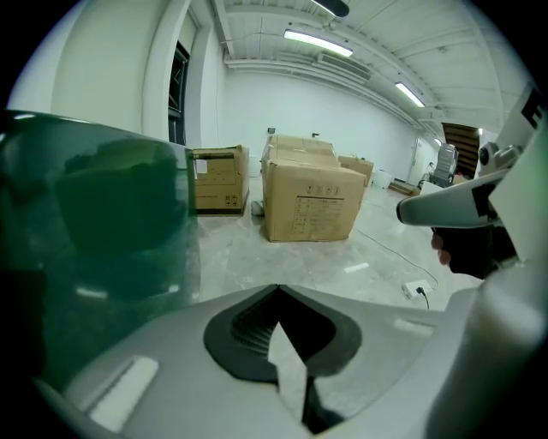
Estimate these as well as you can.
Prompt: Now determine: the point at [274, 165] or the point at [235, 242], which is farther from the camera?
Response: I think the point at [235, 242].

Prompt: Which has more distance from the camera: the point at [211, 170] or the point at [353, 274]?
Response: It would be the point at [211, 170].

Prompt: Camera-to-point at [347, 243] range? Measure in metres.
Response: 0.780 m, roughly.

